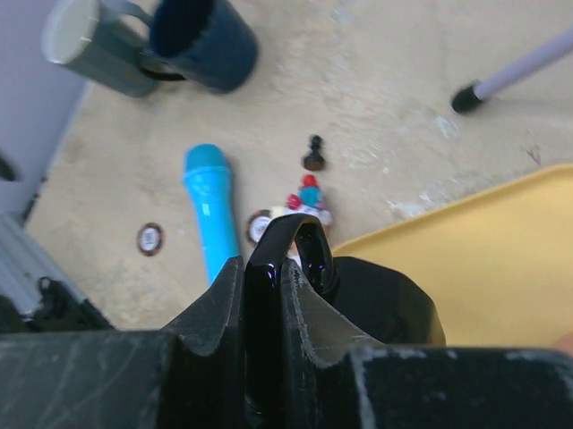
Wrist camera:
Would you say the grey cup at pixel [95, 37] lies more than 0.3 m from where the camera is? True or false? True.
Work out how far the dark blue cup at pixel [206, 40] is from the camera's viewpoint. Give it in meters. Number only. 0.354
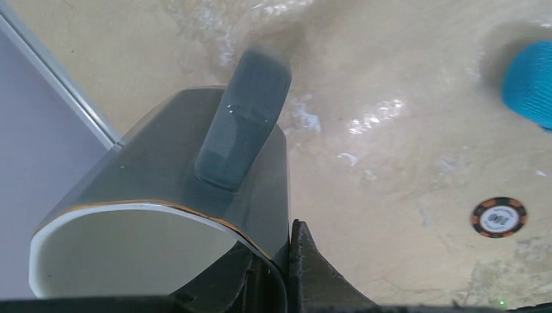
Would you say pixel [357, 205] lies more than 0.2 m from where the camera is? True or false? True.
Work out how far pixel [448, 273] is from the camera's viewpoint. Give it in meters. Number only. 0.306
